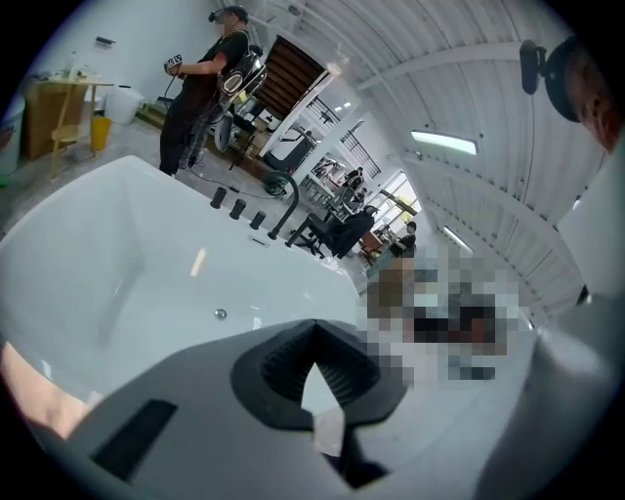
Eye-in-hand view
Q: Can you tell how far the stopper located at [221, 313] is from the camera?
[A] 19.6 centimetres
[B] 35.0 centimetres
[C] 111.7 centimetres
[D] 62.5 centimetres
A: D
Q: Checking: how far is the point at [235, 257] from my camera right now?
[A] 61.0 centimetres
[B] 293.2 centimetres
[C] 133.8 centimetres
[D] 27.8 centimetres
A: A
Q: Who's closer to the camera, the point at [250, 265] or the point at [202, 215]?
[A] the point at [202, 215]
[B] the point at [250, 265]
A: A
